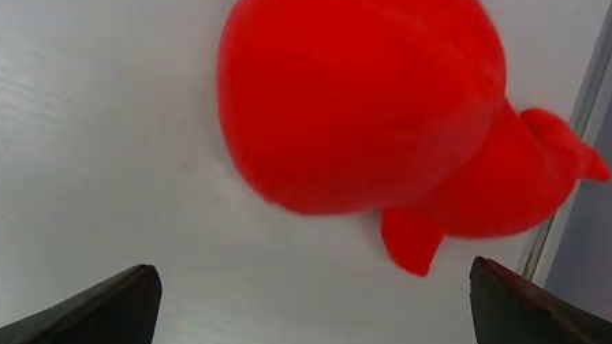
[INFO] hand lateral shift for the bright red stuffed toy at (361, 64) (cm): right 1.5
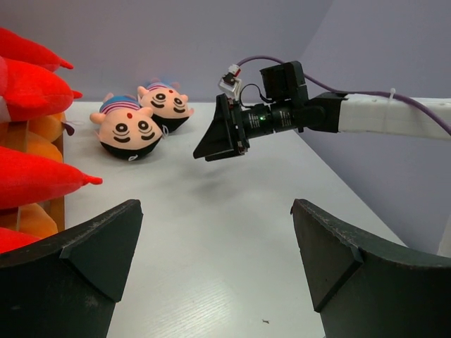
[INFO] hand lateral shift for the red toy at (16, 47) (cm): left 29.1
